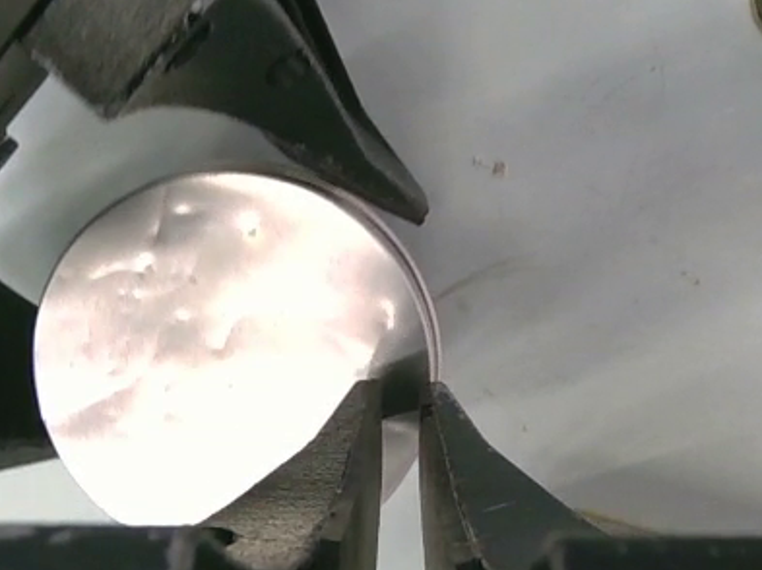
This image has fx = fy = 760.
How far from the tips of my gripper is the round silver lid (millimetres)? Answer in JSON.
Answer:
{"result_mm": 40}
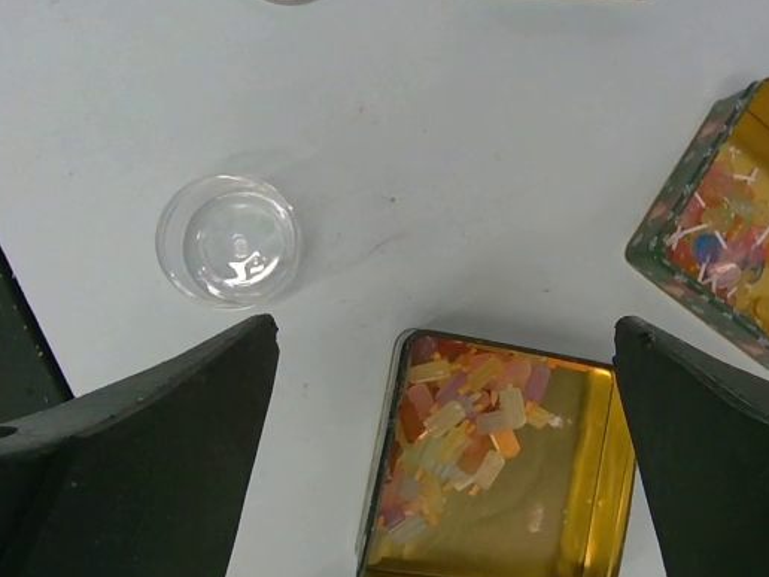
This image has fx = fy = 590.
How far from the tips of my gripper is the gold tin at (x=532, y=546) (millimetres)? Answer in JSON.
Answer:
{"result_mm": 343}
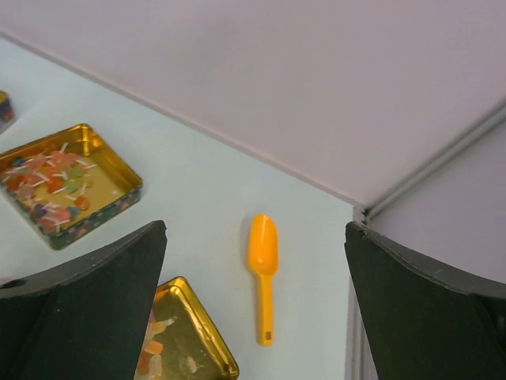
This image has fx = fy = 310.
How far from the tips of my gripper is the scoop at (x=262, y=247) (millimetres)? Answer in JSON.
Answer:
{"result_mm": 429}
